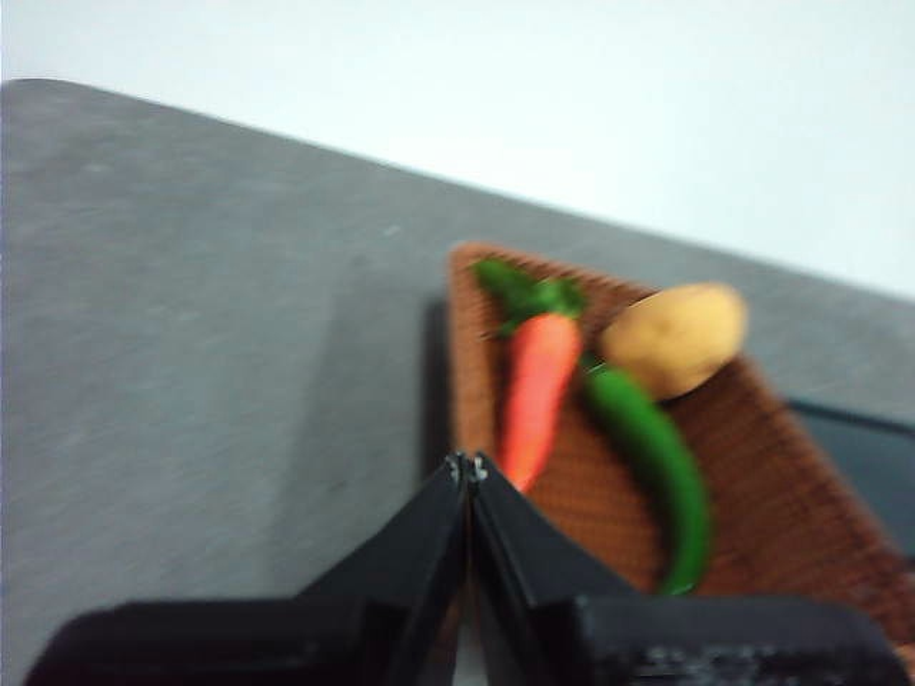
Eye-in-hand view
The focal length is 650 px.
Q1. L/R offset to the tan potato from the tips in centimeters? Roughly is fine.
A1. Right: 12 cm

Q2. Does the dark-green pepper lie on the left-hand or right-hand side of the gripper?
A2. Right

Q3. gripper has to go right for the brown wicker basket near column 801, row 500?
A3. Yes

Q4. How much more forward travel do the fingers need to be level with the brown wicker basket in centimeters? Roughly is fine.
A4. Roughly 17 cm

Q5. need the TCP aimed at the brown wicker basket, camera frame up or down?
A5. Down

